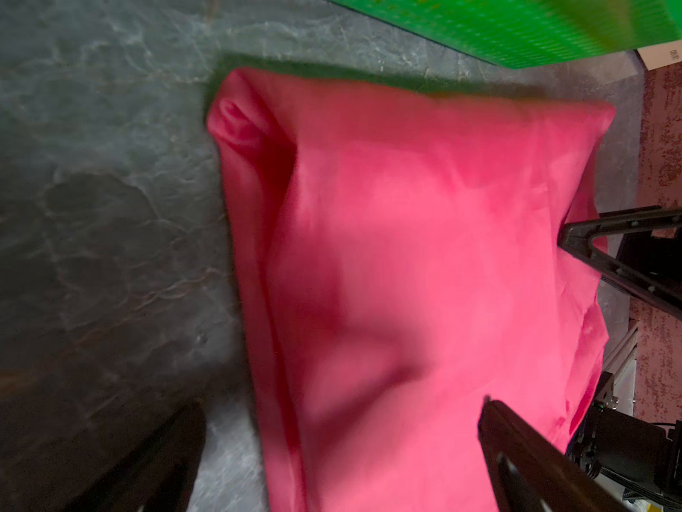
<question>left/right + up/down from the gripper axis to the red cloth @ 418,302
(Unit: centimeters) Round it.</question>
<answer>Go 3 centimetres right and 2 centimetres up.</answer>
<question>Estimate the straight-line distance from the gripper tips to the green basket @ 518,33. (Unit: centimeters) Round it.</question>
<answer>About 17 centimetres from the green basket @ 518,33.</answer>
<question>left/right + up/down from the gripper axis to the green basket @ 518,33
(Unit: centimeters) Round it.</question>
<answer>Move the gripper 8 centimetres right and 11 centimetres up.</answer>
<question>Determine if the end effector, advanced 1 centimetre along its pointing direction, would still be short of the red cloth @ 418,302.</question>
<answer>Yep</answer>
